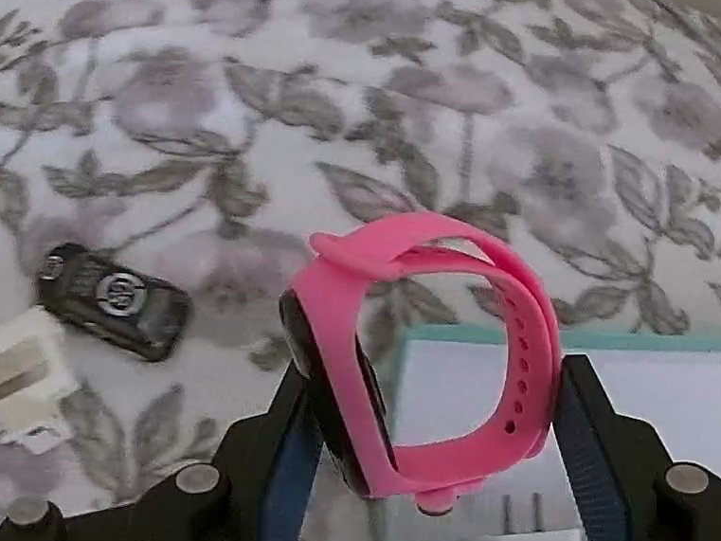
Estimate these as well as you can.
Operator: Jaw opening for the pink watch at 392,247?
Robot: Approx. 1.9 inches
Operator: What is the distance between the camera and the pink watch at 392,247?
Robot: Approx. 3.7 inches
